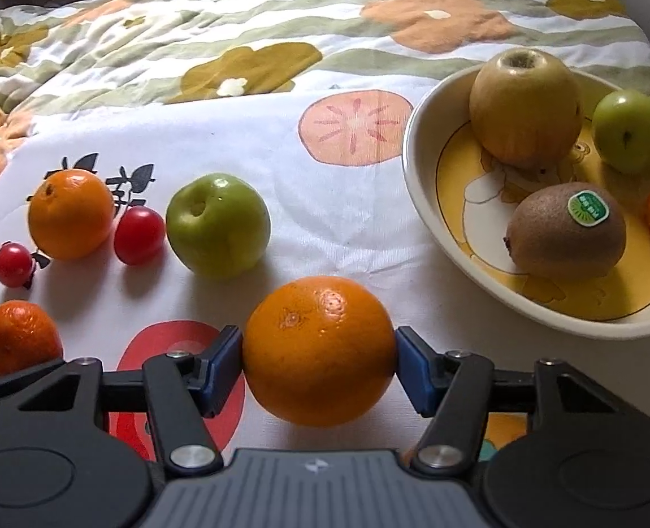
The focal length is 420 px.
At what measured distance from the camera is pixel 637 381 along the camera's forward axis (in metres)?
0.162

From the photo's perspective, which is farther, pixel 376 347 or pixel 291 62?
pixel 291 62

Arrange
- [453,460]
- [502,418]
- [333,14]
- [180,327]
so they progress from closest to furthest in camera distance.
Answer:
[453,460] < [502,418] < [180,327] < [333,14]

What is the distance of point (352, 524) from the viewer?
0.152 feet

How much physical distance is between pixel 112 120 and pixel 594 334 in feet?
1.265

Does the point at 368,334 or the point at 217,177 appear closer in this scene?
the point at 368,334

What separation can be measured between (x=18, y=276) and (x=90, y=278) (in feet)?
0.195

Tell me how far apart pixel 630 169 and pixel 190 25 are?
921mm

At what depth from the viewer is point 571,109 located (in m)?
0.191

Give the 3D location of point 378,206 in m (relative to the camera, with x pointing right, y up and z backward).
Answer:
(0.031, 0.032, -0.236)

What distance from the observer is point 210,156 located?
0.913 feet

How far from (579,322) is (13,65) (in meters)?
1.257

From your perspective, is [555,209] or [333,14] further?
[333,14]

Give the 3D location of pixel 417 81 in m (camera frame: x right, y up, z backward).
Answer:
(0.141, 0.271, -0.576)

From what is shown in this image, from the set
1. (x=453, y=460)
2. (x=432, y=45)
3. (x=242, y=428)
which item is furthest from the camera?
(x=432, y=45)

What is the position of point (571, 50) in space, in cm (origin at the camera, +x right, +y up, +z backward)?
(44.6, 37.2, -58.6)

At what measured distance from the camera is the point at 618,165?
206mm

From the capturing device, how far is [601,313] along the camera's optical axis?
0.579 ft

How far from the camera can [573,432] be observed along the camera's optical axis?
59 mm

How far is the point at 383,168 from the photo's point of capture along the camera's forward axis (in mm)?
252

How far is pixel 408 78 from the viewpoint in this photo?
0.582 meters

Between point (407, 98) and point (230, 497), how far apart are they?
0.959 ft

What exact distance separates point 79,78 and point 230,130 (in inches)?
30.04
